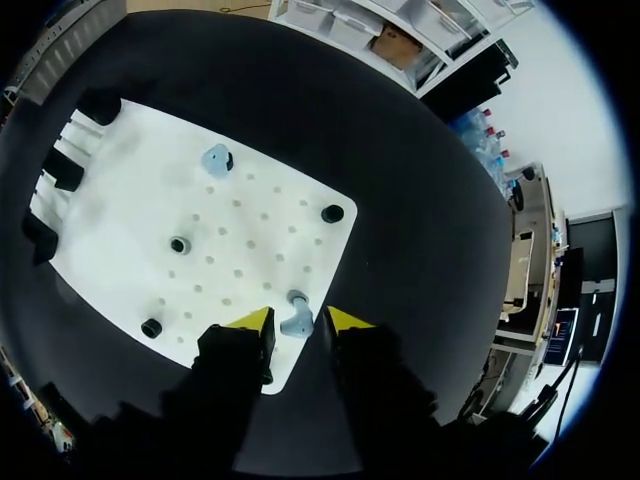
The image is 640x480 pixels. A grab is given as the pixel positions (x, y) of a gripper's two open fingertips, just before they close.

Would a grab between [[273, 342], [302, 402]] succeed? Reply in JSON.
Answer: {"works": false, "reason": "misses"}

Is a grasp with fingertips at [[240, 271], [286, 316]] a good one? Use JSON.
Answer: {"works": false, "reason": "finger_hits_object"}

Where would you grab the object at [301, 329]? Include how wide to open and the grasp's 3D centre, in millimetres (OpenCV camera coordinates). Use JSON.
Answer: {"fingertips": [[276, 270], [307, 350]], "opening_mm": 58, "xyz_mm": [-9, 50, 124]}

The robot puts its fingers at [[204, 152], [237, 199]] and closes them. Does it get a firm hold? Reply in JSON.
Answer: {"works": true}

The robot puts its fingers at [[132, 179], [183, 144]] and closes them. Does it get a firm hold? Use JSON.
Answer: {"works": false, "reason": "misses"}

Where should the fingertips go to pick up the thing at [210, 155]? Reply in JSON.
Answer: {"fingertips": [[197, 158], [245, 187]]}

